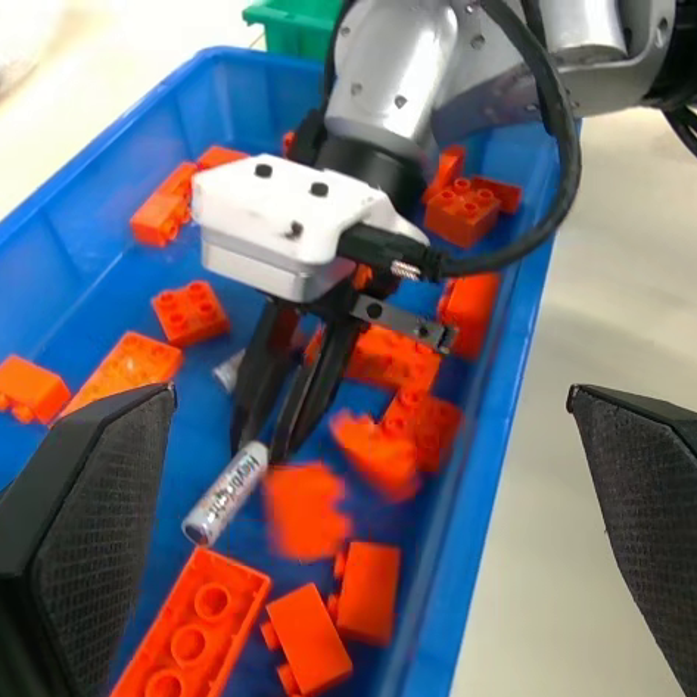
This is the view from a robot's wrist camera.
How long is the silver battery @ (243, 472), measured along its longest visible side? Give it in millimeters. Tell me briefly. The length of the silver battery @ (243, 472) is about 46 mm.
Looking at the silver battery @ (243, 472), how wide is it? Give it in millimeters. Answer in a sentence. The real-world width of the silver battery @ (243, 472) is close to 13 mm.
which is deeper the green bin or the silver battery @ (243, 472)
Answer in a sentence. Given the green bin and the silver battery @ (243, 472), the farther one from the lens is the green bin.
